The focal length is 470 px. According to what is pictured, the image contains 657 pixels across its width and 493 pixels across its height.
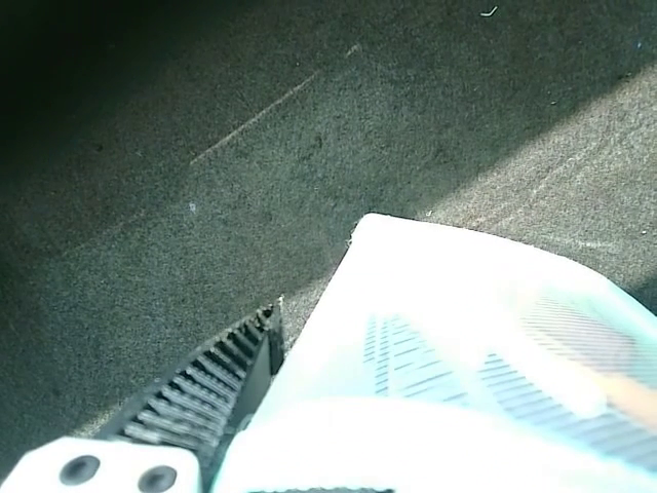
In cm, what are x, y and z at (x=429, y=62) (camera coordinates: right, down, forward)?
(5.3, -8.4, 22.0)

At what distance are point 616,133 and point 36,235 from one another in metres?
0.29

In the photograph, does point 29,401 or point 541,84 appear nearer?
point 541,84

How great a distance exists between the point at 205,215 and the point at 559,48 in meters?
0.19

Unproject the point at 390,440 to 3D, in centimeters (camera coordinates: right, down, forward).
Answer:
(1.2, 3.4, 7.9)

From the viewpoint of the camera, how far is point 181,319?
252mm

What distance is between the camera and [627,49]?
213 mm

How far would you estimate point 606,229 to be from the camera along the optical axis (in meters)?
0.23

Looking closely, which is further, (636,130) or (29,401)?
(29,401)

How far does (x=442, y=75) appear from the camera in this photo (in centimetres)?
22.1

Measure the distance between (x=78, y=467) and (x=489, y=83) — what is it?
0.22 meters

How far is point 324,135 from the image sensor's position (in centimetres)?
22.9

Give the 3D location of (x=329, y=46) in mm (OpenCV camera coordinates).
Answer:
(5, -92, 222)

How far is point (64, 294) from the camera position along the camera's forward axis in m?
0.25

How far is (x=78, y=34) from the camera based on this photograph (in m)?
0.23

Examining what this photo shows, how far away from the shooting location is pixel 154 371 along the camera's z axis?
10.16 inches

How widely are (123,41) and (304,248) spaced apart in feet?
0.44

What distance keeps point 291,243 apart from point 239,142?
5.7 cm

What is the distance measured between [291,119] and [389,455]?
0.18 metres

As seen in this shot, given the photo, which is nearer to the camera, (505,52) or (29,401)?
(505,52)

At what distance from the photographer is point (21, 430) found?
0.27 m
